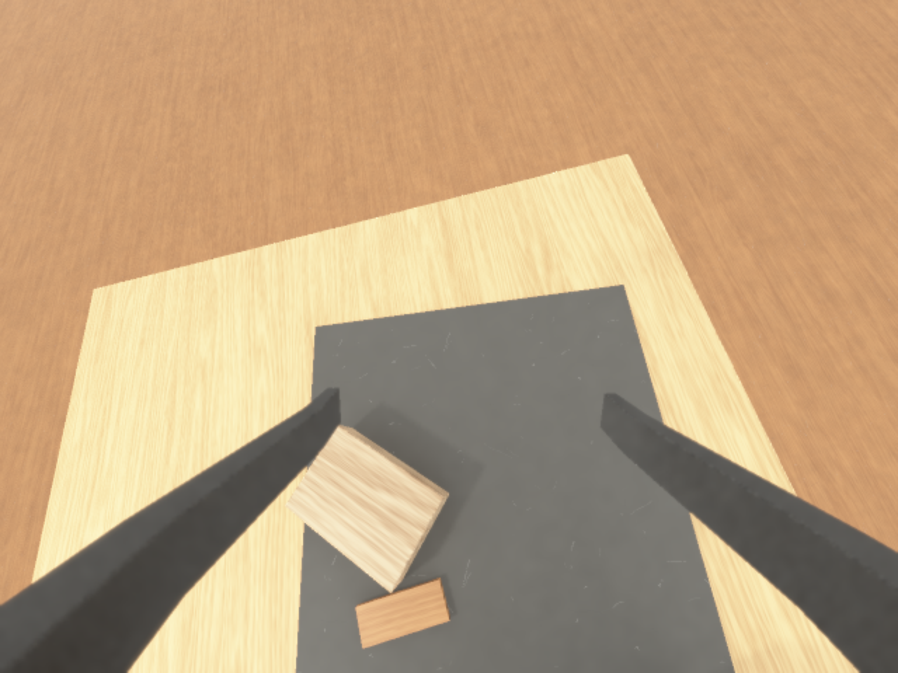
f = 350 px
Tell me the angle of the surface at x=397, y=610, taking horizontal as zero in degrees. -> 0
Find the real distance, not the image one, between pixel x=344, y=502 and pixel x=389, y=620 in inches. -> 3.2
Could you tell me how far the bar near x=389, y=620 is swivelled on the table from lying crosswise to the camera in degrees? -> 17
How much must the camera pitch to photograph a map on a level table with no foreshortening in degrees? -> 22
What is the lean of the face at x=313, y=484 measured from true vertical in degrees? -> 90
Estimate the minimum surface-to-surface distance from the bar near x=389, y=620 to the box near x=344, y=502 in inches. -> 0.2
